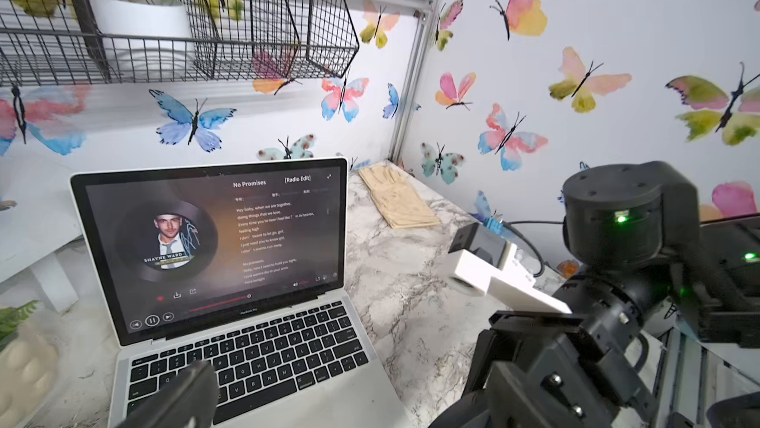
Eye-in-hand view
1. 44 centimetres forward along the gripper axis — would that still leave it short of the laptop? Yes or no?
No
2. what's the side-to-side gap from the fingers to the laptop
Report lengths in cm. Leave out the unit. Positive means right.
-16.7
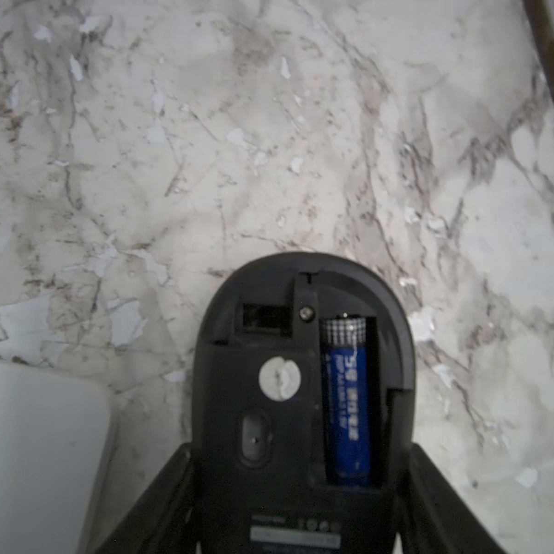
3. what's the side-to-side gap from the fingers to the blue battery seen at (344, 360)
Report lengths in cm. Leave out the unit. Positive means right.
1.3
